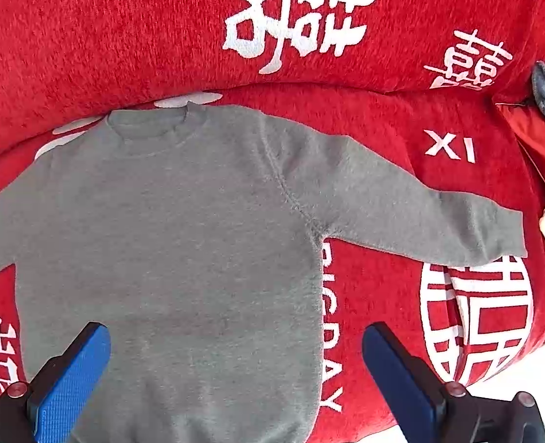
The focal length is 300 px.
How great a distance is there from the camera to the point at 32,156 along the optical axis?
1.293ft

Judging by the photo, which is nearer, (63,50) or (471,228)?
(63,50)

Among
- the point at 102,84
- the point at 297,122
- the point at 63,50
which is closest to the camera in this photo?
the point at 63,50

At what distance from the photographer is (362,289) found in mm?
357

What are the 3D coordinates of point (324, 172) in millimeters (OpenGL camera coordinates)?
(69, 65, -389)

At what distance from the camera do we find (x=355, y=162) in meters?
0.398

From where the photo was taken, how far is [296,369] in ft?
1.044

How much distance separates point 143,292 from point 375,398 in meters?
0.333

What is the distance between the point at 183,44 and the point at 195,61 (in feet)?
0.107

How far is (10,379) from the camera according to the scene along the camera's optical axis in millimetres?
277

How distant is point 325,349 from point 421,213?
0.795 feet

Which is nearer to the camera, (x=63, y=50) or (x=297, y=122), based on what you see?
(x=63, y=50)

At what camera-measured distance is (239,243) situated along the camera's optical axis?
0.354 m

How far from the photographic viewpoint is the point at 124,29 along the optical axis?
0.884ft

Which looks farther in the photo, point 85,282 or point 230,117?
point 230,117

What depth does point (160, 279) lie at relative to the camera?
33.3 centimetres

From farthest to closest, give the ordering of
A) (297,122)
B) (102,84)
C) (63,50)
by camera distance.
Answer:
1. (297,122)
2. (102,84)
3. (63,50)

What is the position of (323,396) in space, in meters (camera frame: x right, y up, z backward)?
(0.070, -0.215, -0.324)

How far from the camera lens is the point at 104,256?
1.104 feet

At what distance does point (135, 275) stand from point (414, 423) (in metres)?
0.337

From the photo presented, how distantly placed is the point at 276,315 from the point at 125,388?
20.4 centimetres

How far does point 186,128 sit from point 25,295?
34.0 cm

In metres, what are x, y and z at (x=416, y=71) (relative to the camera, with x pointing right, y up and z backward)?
(0.254, 0.257, -0.423)
